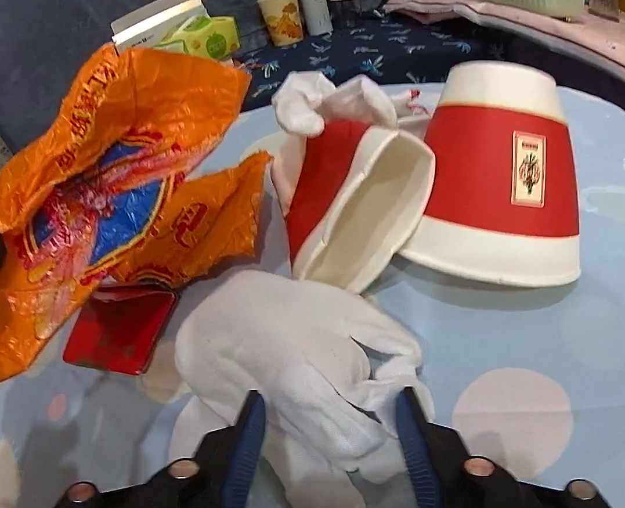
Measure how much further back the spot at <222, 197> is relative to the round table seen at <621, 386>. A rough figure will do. 117 mm
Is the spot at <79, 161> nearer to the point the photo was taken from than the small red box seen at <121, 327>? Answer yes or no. yes
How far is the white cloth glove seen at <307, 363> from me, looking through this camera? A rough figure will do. 117 mm
